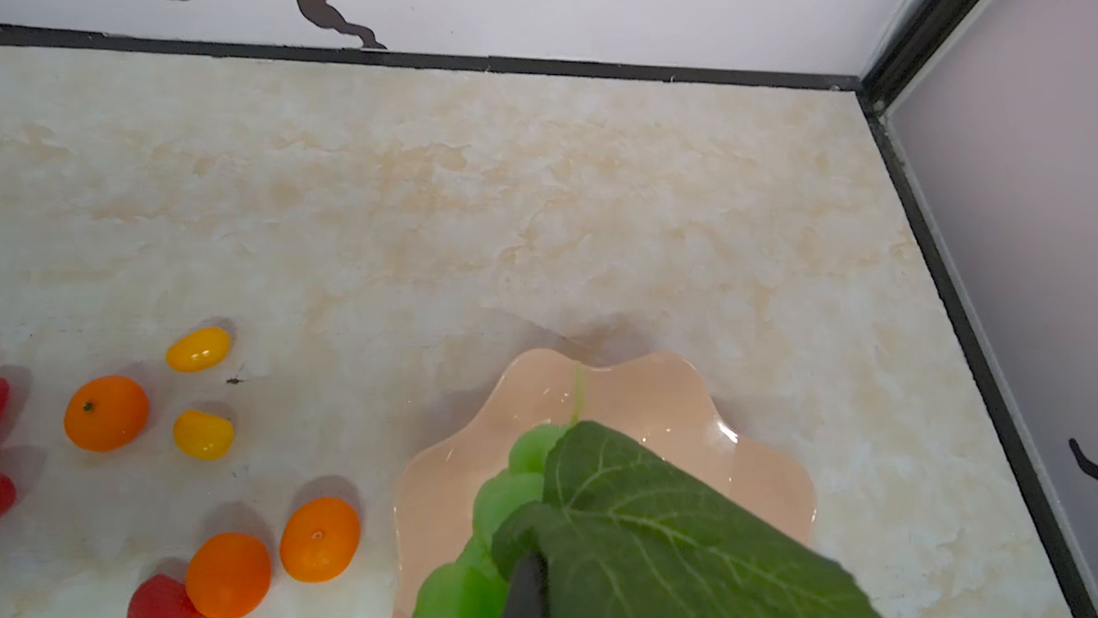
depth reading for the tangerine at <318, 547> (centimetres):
31.9
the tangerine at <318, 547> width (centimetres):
4.3
